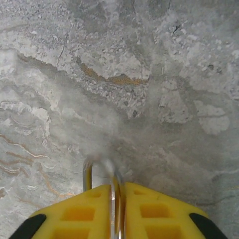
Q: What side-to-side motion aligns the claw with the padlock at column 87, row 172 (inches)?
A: left 0.6
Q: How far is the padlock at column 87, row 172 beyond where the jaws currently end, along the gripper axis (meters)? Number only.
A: 0.016
